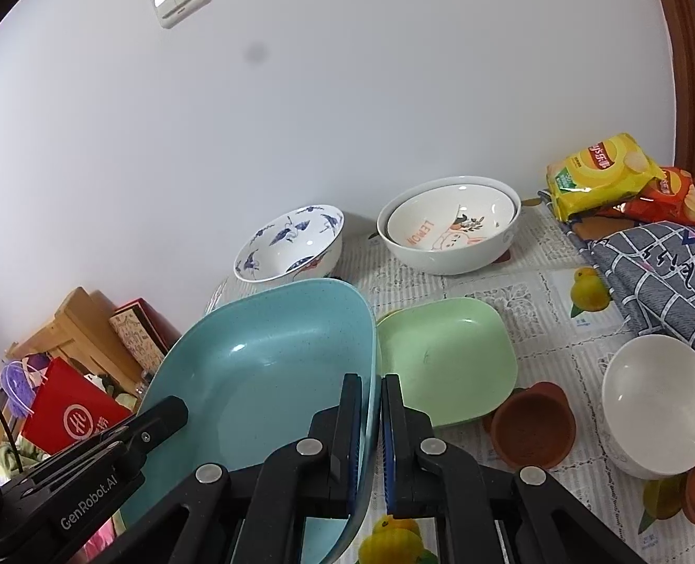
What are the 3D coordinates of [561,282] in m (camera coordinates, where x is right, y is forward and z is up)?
(0.253, 0.324, 0.003)

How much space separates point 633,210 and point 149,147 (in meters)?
0.805

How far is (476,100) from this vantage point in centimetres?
40.2

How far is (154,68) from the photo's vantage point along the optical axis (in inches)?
15.03

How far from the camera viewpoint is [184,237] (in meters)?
0.600

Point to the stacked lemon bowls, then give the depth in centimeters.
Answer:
(451, 226), 46.7 centimeters

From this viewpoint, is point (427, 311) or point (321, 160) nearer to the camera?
point (427, 311)

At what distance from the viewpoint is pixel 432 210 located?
483 mm

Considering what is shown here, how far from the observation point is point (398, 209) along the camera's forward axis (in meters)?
0.472

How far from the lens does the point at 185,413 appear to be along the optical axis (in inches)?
6.16

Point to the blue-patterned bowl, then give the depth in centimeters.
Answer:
(288, 252), 54.2 centimeters

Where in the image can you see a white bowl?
(660, 406)

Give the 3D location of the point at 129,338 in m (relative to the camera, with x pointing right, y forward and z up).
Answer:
(-0.609, 0.739, -0.143)

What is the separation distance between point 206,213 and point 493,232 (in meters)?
0.496

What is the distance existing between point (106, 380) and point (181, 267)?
25.57 inches

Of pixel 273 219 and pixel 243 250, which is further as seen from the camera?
pixel 273 219

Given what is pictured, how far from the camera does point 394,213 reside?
466 millimetres

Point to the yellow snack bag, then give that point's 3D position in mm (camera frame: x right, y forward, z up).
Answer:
(600, 173), at (344, 328, 158)

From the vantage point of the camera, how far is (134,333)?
2.373 feet

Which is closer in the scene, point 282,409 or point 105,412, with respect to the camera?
point 282,409

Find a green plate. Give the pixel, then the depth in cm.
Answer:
(448, 359), 31.5 cm

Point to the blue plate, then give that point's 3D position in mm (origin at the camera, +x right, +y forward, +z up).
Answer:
(270, 364), at (-42, 168, -44)

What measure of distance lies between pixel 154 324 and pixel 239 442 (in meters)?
0.755
